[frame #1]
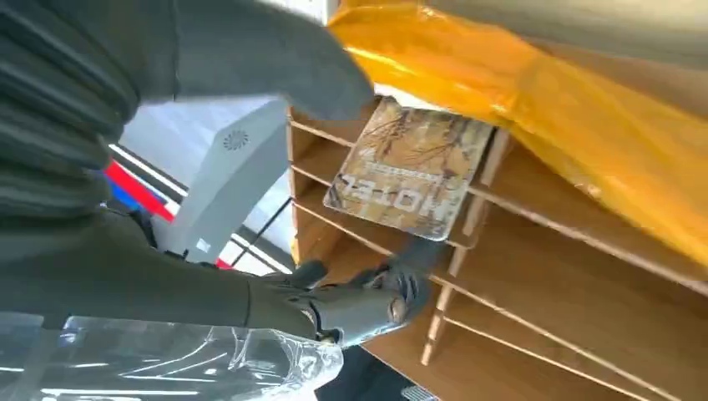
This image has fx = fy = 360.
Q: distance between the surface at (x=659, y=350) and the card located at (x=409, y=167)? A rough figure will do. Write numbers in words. one hundred twenty-four millimetres
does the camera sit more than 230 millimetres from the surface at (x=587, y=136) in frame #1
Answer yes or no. no
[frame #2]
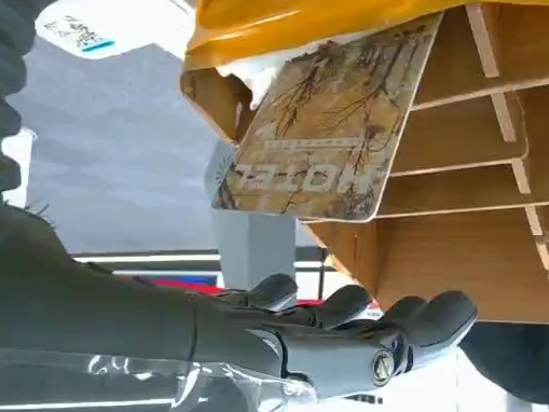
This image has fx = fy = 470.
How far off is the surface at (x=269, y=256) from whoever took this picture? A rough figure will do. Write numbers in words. one thousand three hundred eighteen millimetres
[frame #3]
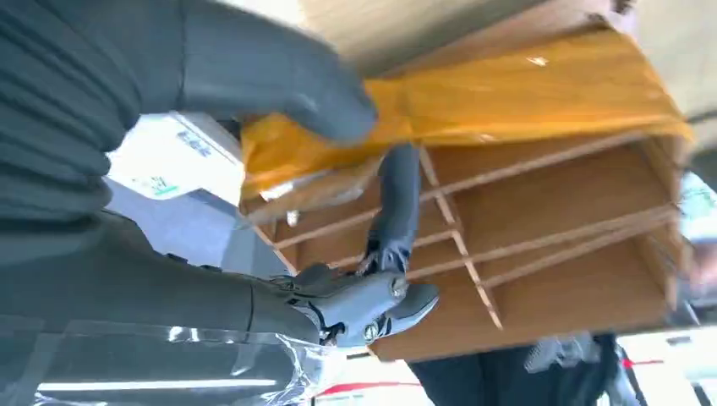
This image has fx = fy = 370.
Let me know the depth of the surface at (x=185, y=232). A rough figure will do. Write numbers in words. two thousand one hundred twelve millimetres
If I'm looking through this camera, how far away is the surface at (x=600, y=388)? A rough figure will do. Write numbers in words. seven hundred eighty-three millimetres
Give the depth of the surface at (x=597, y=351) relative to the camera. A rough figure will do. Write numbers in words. eight hundred fourteen millimetres
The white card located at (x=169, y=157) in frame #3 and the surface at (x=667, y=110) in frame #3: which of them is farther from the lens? the white card located at (x=169, y=157) in frame #3
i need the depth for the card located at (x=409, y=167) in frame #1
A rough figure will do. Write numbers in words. one hundred fifty millimetres
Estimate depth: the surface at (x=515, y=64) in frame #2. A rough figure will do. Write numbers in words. one hundred fourteen millimetres
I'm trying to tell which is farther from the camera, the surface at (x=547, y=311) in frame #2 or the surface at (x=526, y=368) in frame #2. the surface at (x=526, y=368) in frame #2
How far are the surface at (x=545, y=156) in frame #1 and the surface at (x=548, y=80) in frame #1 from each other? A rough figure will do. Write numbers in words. twenty-nine millimetres
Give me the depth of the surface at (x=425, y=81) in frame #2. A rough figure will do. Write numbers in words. one hundred thirty millimetres
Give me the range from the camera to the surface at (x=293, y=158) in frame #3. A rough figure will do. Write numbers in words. one hundred eighty-two millimetres
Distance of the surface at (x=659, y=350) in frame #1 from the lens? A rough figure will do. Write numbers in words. one hundred forty-three millimetres
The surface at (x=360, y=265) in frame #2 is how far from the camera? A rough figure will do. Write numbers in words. two hundred forty-six millimetres
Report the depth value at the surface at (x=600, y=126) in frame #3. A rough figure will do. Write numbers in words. one hundred forty-two millimetres
